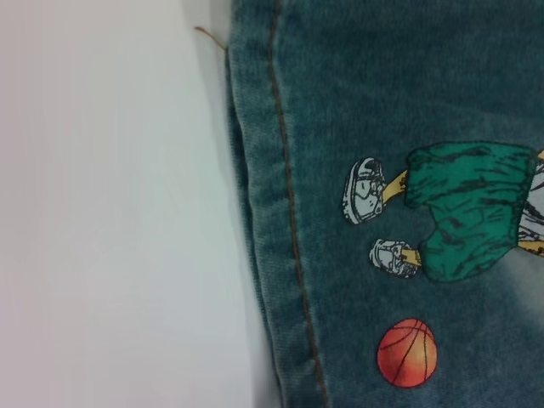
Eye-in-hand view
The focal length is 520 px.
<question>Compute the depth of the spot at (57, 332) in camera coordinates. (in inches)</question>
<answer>6 inches</answer>
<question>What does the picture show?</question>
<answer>It shows blue denim fabric with a stitched edge and a printed cartoon of a basketball player and ball, lying on a white surface.</answer>
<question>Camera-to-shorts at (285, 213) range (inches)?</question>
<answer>7 inches</answer>
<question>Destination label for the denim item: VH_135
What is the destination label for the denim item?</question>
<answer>The destination label for the denim item is VH_135.</answer>
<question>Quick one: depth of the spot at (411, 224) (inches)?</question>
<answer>8 inches</answer>
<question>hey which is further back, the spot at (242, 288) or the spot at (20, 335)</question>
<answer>The spot at (242, 288)</answer>
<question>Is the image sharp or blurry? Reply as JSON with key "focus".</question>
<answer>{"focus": "slightly blurry"}</answer>
